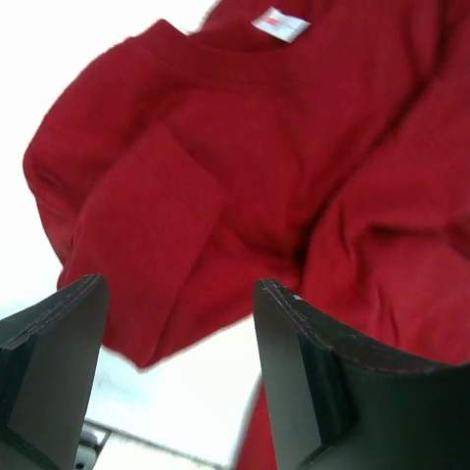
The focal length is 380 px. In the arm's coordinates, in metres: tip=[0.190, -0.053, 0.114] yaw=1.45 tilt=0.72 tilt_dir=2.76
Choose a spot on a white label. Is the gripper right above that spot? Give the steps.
White label: pixel (285, 26)
Spot straight below the gripper: (155, 247)
Offset right in the image ~ 0.088 m
Offset up in the image ~ 0.132 m
Image right, in the arm's axes = (cos(yaw), sin(yaw)) = (cos(1.45), sin(1.45)) = (0.121, 0.993)
Image up, in the arm's axes = (-sin(yaw), cos(yaw)) = (-0.993, 0.121)
Move = offset right * image right + offset up * image up = 0.088 * (0.121, 0.993) + 0.132 * (-0.993, 0.121) = (-0.120, 0.103) m
Target = tip + move = (0.190, -0.053) + (-0.120, 0.103) = (0.070, 0.050) m
Length of the move = sqrt((-0.120)**2 + 0.103**2) = 0.158 m
Lined up (within 0.02 m)? 0.158 >= 0.02, so no
